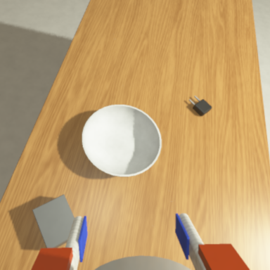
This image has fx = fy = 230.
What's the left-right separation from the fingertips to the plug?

7.4 inches right

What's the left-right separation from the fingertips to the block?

4.3 inches left

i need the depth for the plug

~21.0 inches

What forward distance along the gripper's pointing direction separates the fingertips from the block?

~7.0 inches

